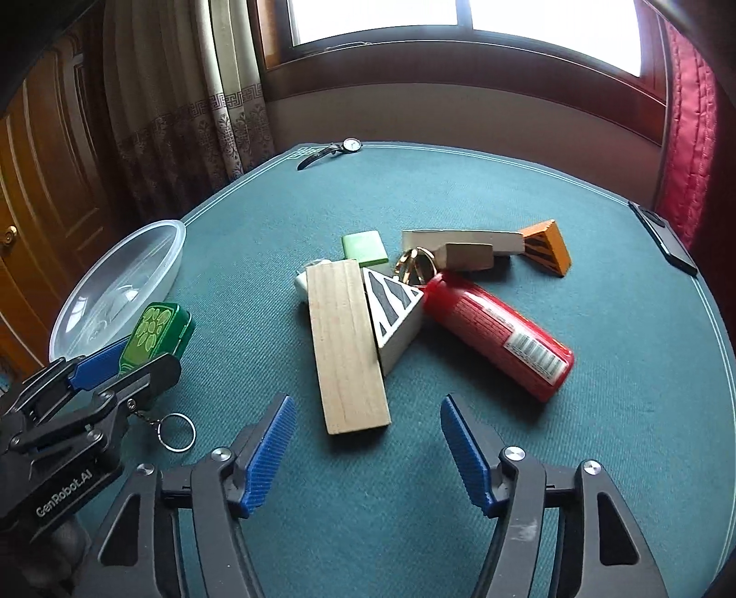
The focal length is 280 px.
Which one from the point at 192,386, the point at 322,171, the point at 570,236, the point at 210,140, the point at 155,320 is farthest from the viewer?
the point at 210,140

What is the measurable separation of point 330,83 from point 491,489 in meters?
0.821

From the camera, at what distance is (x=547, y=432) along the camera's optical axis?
121mm

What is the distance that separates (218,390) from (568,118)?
739 mm

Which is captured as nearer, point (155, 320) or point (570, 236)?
point (155, 320)

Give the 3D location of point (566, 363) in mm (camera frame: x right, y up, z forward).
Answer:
(98, -20, 115)

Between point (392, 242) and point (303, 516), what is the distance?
0.209 metres

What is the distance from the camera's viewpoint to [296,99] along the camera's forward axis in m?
0.590

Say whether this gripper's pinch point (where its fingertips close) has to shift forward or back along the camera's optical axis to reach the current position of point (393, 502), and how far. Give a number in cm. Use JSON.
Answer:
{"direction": "back", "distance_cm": 1.8}

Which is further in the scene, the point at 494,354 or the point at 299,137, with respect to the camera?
the point at 299,137

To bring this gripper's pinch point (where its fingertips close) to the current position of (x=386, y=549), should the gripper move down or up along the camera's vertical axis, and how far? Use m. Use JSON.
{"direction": "down", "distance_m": 0.065}

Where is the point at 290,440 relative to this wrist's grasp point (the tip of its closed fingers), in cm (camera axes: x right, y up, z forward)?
(-4.2, -2.6, 0.6)

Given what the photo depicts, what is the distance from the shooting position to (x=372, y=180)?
0.327 m

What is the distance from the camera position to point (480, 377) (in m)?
0.148

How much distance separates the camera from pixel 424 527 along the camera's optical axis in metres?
0.101

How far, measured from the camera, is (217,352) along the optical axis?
0.178 metres

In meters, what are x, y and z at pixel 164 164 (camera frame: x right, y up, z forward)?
(-0.663, 0.510, 0.627)

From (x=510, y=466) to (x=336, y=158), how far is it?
0.481m

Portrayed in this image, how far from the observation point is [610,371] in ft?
0.442

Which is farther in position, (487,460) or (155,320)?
(155,320)

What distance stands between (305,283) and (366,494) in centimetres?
12.8

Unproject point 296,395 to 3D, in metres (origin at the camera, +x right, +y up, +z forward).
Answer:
(-0.041, -0.041, 0.152)

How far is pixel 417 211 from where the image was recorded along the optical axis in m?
0.264

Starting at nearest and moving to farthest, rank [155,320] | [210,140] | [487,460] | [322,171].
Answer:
[487,460] < [155,320] < [322,171] < [210,140]

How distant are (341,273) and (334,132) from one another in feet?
2.271

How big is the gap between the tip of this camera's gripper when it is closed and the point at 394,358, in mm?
32

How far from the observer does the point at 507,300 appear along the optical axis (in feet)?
0.593
